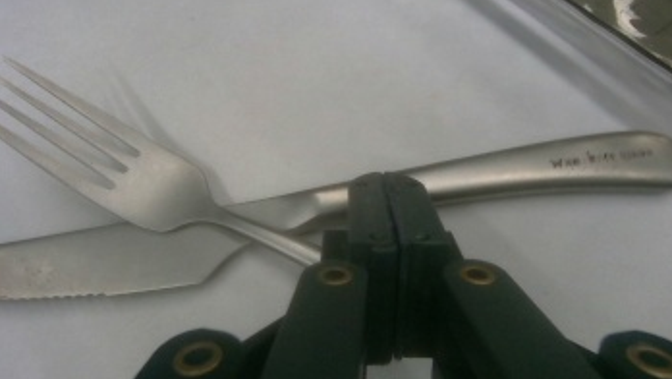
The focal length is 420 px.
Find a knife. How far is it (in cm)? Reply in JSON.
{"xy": [116, 260], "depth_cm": 11.8}
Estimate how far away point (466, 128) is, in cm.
13.0
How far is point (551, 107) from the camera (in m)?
0.131
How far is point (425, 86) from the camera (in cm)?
13.7
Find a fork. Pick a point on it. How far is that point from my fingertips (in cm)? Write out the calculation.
Where the fingertips would meet: at (378, 202), depth ≈ 11.2 cm
Fork: at (140, 180), depth ≈ 12.5 cm
Forward = object depth − fingertip depth = 12.5 − 11.2 = 1.3 cm
Right of the fingertips ≈ -7.0 cm
Down from the fingertips ≈ -0.6 cm
Distance = √(forward² + right² + down²) = √(1.3² + (-7.0)² + (-0.6)²) = 7.1 cm
